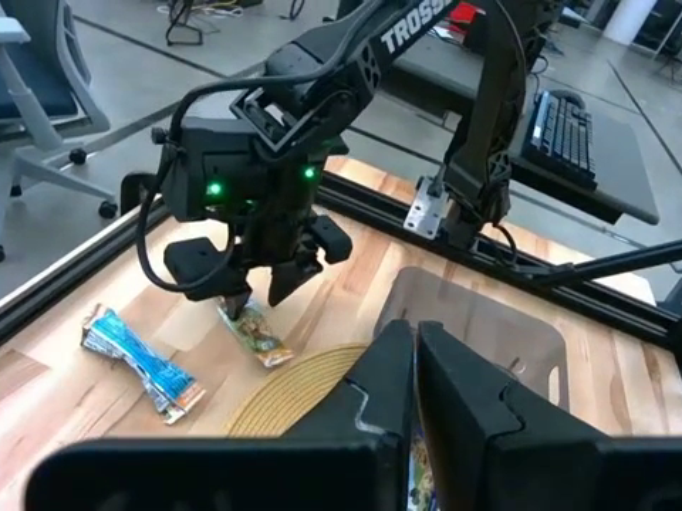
1. Looking at this photo, what's the depth of the bar at pixel (257,337)? Round it.
47 centimeters
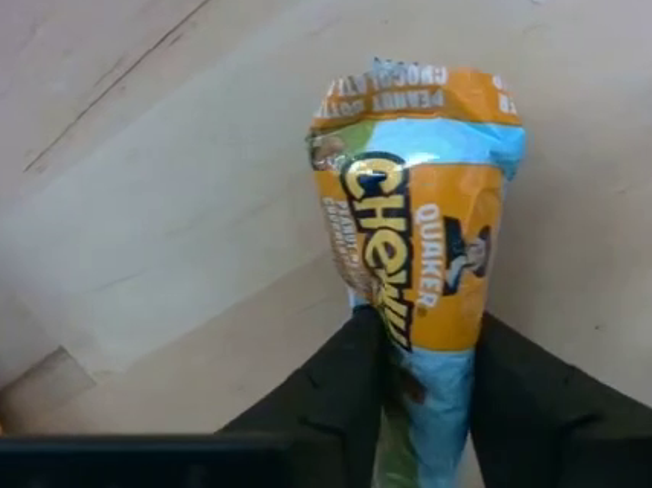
2. Looking at this photo, what's the depth of the orange-wrapped granola bar at pixel (414,237)? Round it.
8 centimeters
